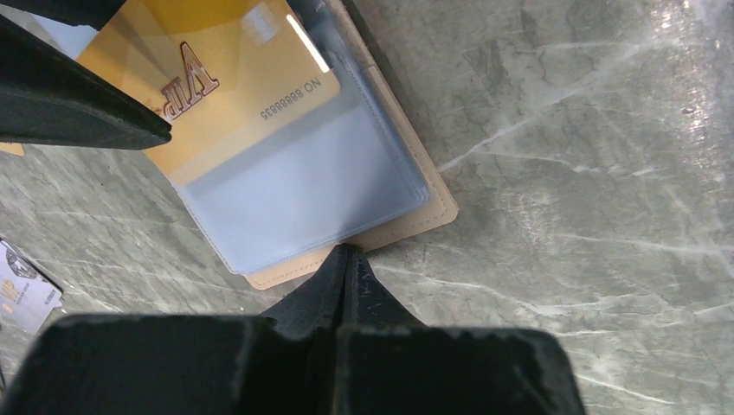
> From the camera, how far is the spot at (183,290)? Tell me briefly.
Maybe 203 mm.
> The spot at (280,309) and the spot at (151,168): distance? Tell me briefly.
Looks like 119 mm.
> Compute the depth of the spot at (657,328) in camera coordinates. Tell me briefly.
Around 131 mm.
> How much distance separates the camera from the spot at (151,168)? Answer in a sentence.
It's 165 mm away.
